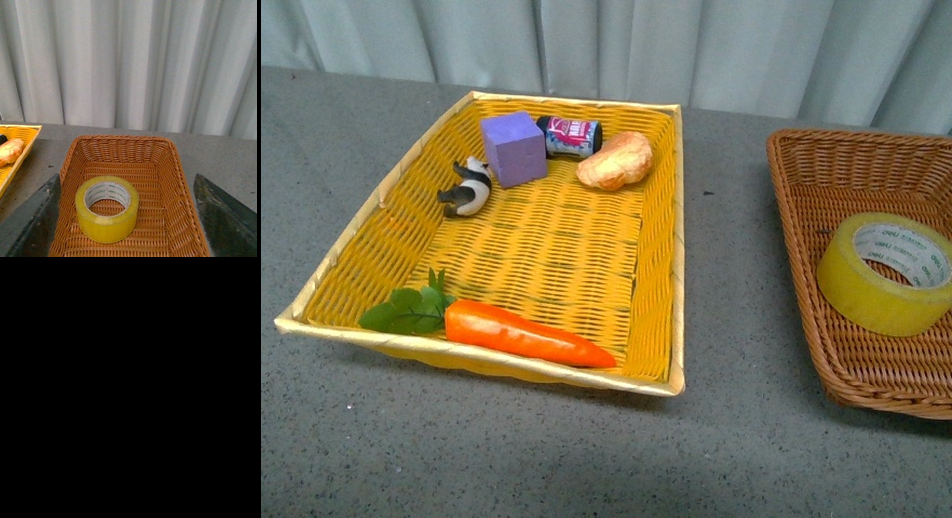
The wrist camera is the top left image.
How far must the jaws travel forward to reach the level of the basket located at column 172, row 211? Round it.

18cm

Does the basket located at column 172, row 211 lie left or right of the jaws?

right

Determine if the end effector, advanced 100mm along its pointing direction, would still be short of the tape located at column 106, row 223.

yes

